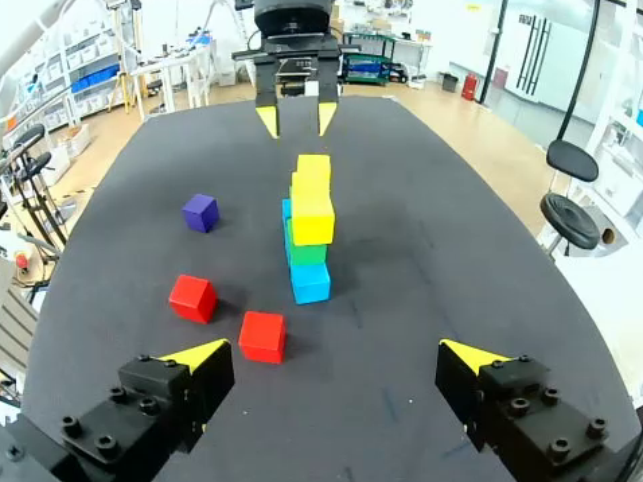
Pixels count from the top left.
camera range to the point at 448,210 = 36.1 cm
farther from camera (the point at 464,67 vs the point at 232,39) = the point at 464,67
farther-by the point at 371,135 vs the point at 152,393 = 45.8 cm
more distant of the point at 322,383 / the point at 509,186 = the point at 509,186
true distance the point at 509,186 to the point at 464,67 = 311.2 cm
